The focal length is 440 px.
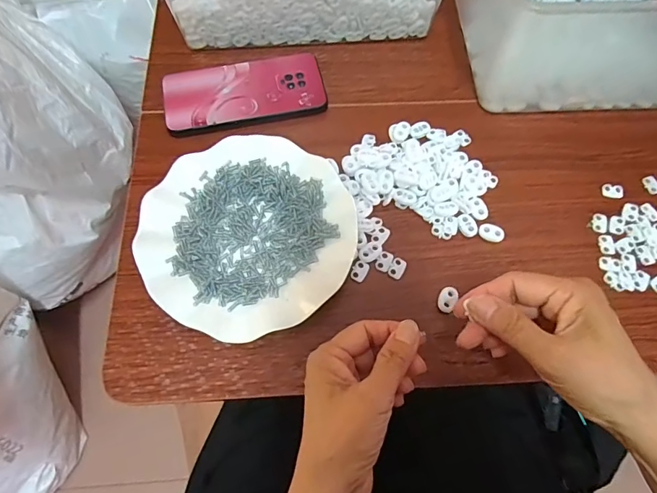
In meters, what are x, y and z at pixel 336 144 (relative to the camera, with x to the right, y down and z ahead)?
(0.008, -0.102, 0.444)

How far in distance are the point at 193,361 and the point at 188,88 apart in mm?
276

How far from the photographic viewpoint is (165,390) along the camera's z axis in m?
0.355

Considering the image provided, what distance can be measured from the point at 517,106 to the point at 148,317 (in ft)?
1.361

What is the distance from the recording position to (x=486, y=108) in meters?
0.463

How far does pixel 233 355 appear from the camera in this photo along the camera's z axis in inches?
14.20

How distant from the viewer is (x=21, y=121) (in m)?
0.577

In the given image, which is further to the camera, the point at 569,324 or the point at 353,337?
the point at 353,337

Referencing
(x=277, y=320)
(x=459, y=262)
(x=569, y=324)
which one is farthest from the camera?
(x=459, y=262)

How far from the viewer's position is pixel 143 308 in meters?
0.380

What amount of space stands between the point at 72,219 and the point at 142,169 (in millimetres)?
351

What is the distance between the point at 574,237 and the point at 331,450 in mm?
297

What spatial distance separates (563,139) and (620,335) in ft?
0.817

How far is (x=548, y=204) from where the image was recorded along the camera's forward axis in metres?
0.420

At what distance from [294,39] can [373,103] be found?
11.5 centimetres

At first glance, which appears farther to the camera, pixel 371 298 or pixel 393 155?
pixel 393 155

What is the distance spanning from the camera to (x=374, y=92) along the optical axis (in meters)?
0.476

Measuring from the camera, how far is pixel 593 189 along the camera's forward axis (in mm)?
424

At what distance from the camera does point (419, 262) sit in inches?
15.52

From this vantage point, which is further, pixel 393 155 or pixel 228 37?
pixel 228 37

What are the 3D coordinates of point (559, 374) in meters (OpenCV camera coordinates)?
(0.138, 0.077, 0.265)

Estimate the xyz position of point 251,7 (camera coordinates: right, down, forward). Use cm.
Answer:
(-7.8, -24.4, 45.1)

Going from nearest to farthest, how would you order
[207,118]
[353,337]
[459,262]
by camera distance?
[353,337]
[459,262]
[207,118]
